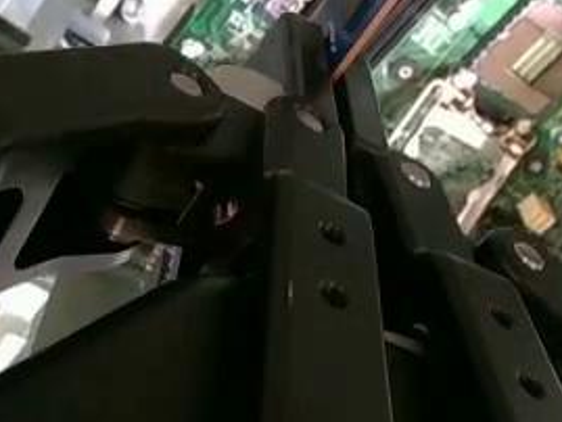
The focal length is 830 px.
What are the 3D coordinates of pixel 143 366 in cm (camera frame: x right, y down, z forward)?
(-1.2, 1.3, 7.5)

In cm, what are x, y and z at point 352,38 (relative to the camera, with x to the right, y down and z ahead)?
(1.3, -3.1, 14.4)

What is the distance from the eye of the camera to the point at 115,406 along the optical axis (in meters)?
0.070

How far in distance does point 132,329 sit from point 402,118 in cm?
27.0

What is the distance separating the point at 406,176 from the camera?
0.413ft

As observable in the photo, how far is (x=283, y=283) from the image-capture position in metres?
0.081

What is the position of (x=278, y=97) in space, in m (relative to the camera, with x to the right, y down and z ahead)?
(0.000, -0.018, 0.126)

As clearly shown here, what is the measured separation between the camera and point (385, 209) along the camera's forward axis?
0.388 feet

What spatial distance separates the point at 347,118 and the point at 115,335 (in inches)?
2.71

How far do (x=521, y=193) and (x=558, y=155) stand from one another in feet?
0.082

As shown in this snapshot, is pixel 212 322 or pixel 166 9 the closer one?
pixel 212 322

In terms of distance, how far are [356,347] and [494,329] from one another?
0.020m

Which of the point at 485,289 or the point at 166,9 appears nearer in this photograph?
the point at 485,289

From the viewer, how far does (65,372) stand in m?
0.070

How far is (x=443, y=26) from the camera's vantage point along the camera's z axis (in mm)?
315

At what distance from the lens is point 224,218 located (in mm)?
111

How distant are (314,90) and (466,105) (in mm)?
212

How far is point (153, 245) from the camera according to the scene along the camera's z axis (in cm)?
11.3

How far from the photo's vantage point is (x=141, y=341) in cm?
7.7

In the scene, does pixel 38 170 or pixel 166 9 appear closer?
pixel 38 170
